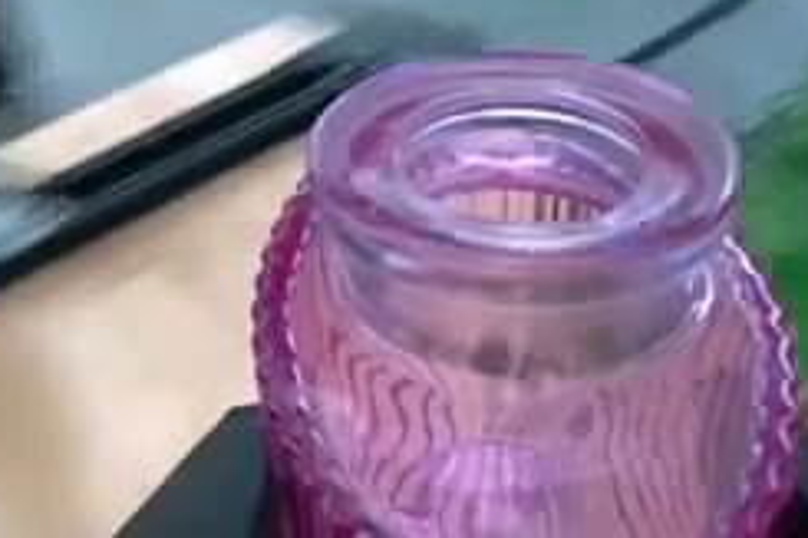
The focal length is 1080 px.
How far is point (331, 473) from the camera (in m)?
0.08
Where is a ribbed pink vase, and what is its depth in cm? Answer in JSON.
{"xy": [522, 470], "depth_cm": 8.3}
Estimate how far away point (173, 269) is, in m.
0.69
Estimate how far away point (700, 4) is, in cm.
272.2
